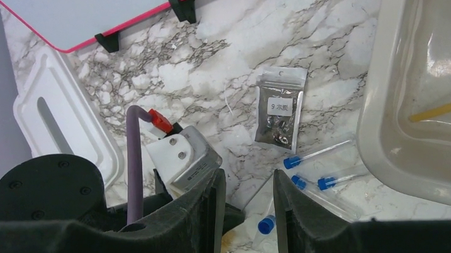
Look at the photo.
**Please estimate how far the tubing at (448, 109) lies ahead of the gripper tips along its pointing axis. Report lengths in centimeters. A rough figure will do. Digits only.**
10

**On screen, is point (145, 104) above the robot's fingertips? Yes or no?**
Yes

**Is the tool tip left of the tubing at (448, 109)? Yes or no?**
Yes

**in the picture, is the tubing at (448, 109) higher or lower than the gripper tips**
Higher

